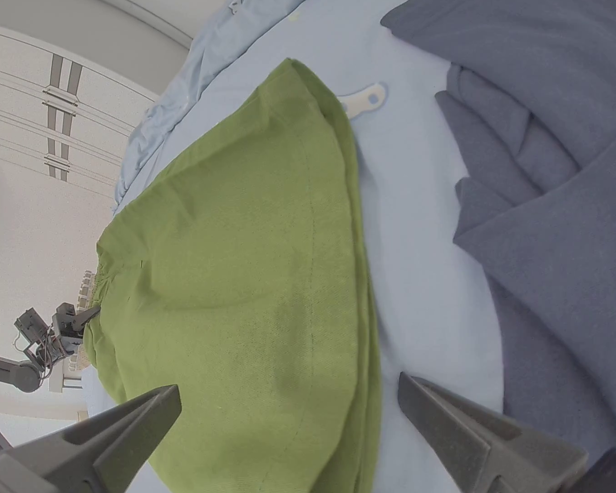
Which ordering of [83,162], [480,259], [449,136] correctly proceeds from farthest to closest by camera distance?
[83,162] → [449,136] → [480,259]

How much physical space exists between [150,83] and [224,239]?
53.05 inches

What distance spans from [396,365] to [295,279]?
0.059 meters

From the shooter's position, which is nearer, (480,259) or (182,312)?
(480,259)

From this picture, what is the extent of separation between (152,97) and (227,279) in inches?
53.74

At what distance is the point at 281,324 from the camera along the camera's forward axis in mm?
105

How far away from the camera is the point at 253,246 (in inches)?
5.49

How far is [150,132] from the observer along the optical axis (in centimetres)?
59.4

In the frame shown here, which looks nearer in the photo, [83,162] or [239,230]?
[239,230]

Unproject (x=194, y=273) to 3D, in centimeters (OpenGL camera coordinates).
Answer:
(-8.6, -2.0, -16.6)

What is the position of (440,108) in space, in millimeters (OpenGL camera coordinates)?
(65, 67, -99)

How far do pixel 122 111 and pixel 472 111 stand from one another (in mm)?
1588

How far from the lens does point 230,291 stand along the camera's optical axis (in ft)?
0.448

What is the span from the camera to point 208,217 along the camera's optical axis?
0.565 ft

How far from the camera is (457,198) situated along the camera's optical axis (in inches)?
3.37

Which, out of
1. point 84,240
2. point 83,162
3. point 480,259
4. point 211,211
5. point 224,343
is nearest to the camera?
point 480,259

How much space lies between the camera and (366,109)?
0.129 meters

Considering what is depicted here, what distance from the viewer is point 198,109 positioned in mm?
403

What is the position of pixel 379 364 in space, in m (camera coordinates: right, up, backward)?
(0.028, -0.045, -0.083)

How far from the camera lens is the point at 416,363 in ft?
0.247

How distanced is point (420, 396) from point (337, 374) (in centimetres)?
3.3
